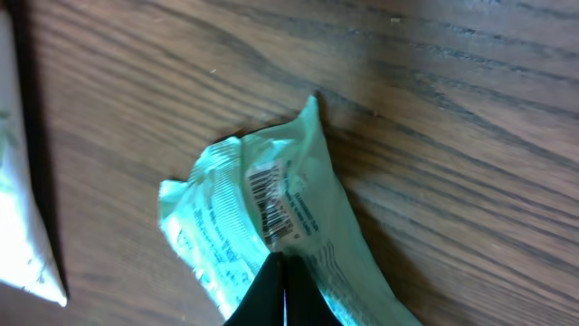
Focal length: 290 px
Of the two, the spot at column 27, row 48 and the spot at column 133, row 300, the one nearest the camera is the spot at column 27, row 48.
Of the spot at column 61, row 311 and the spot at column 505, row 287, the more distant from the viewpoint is the spot at column 61, row 311.
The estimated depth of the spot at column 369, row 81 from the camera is 92 mm.
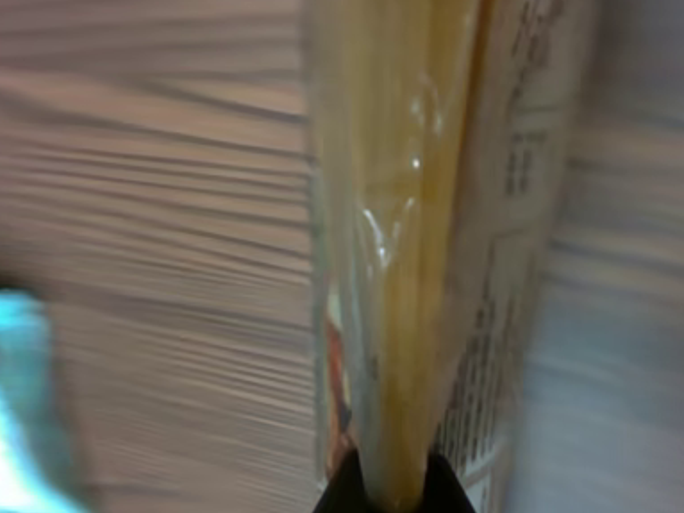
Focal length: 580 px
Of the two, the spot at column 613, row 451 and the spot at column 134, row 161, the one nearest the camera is the spot at column 613, row 451.
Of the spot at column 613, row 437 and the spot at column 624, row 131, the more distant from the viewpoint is the spot at column 613, row 437.
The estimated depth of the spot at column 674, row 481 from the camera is 158 mm.
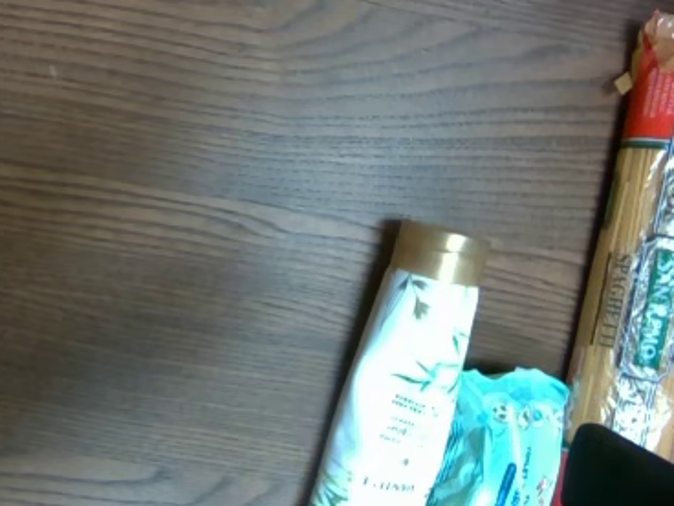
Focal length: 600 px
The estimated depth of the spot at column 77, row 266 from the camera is 318 mm.
